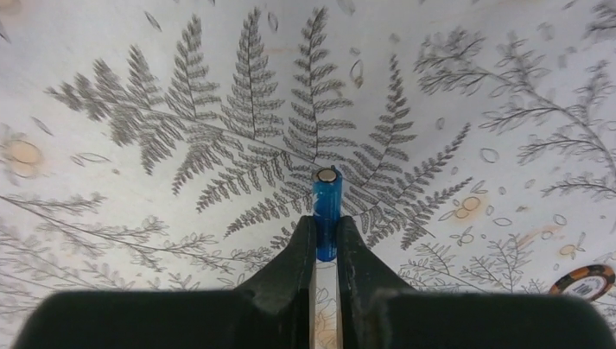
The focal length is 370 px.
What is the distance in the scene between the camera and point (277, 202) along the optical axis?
0.519 ft

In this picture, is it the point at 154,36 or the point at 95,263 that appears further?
the point at 95,263

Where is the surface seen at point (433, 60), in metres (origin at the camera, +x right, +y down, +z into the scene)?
(0.043, -0.039, 0.125)

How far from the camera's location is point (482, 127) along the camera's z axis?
0.470 feet

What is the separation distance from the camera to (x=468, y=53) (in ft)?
0.409

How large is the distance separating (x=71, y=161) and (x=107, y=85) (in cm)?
3.5

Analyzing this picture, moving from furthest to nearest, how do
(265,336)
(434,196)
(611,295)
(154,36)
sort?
(611,295), (434,196), (154,36), (265,336)

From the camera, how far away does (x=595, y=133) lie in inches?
5.88

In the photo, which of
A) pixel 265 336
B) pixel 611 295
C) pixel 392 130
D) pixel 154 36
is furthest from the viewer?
pixel 611 295

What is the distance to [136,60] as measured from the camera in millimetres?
118

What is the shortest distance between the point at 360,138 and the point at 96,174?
0.327 feet

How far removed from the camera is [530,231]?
184 mm

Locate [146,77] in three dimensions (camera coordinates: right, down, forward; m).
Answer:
(-0.051, -0.031, 0.122)

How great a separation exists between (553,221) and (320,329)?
0.141m

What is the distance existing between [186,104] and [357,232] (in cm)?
7.1

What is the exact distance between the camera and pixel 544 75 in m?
0.132

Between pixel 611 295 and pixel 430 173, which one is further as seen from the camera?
pixel 611 295

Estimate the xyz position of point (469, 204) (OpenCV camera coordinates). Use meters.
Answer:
(0.075, 0.014, 0.169)

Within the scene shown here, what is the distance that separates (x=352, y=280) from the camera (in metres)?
0.081

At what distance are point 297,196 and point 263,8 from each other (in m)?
0.075

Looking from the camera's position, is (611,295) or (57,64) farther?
(611,295)

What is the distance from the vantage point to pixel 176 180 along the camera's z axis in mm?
147

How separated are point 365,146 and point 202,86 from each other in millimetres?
63
